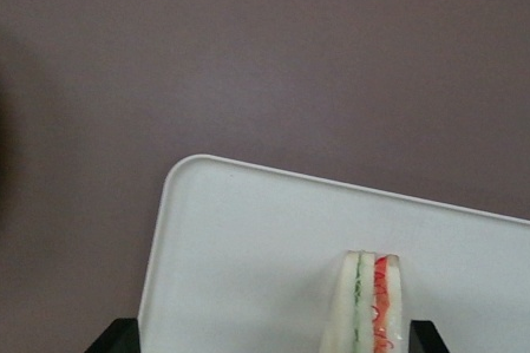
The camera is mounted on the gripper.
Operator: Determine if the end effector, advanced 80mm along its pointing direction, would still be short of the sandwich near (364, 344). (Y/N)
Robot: Y
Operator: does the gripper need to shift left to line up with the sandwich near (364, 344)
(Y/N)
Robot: N
